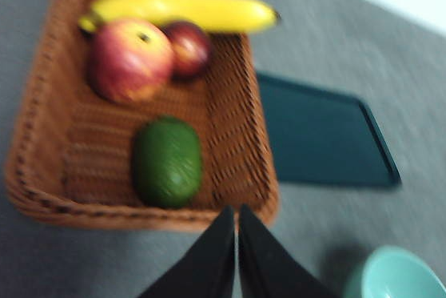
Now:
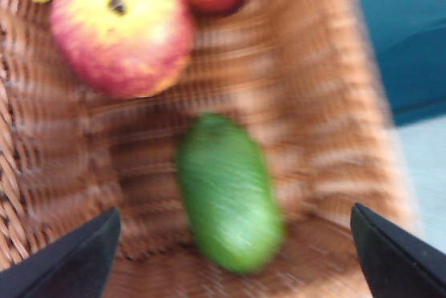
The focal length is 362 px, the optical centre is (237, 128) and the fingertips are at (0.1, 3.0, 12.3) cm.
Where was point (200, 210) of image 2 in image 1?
[150, 165]
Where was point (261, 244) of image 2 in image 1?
[187, 188]
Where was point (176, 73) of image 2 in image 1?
[155, 88]
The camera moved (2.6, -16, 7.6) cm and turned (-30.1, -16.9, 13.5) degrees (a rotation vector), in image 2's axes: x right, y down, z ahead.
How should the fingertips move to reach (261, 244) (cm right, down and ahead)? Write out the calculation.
Match in image 1: (187, 188)
Lens distortion: small
Without the rotation = (187, 188) rotated by (30.1, 16.9, -13.5) degrees = (289, -11)
Parallax in y = -11 - 244 = -255 px
Pixels from centre = -11 - 128 = -139 px
Depth = (focal length * move down - pixels from centre * move ahead) / parallax = (362 * (-16) - (-139) * 7.6) / (-255) = (-5792 - (-1056.4)) / (-255) = -4735.6 / (-255) = 18.6 cm
Right of the camera = (x - centre x) * depth / focal length = (261 - 237) * 18.6 / 362 = 1.2 cm
Down from the camera = (y - centre y) * depth / focal length = (244 - 128) * 18.6 / 362 = 6.0 cm
From the fingertips = (right, down, depth) - fingertips = (1.2, 6.0, 18.6) - (0.1, 3.0, 12.3) = (1.1, 3.0, 6.3) cm
Between the fingers? no
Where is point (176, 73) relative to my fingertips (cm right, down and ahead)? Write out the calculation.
Match in image 1: (155, 88)
Lens distortion: small
Without the rotation = (155, 88) rotated by (30.1, 16.9, -13.5) degrees = (225, -120)
Parallax in y = -120 - 73 = -193 px
Pixels from centre = -120 - 128 = -248 px
Depth = (focal length * move down - pixels from centre * move ahead) / parallax = (362 * (-16) - (-248) * 7.6) / (-193) = (-5792 - (-1884.8)) / (-193) = -3907.2 / (-193) = 20.2 cm
Right of the camera = (x - centre x) * depth / focal length = (176 - 237) * 20.2 / 362 = -3.4 cm
Down from the camera = (y - centre y) * depth / focal length = (73 - 128) * 20.2 / 362 = -3.1 cm
From the fingertips = (right, down, depth) - fingertips = (-3.4, -3.1, 20.2) - (0.1, 3.0, 12.3) = (-3.5, -6.1, 7.9) cm
Between the fingers? no
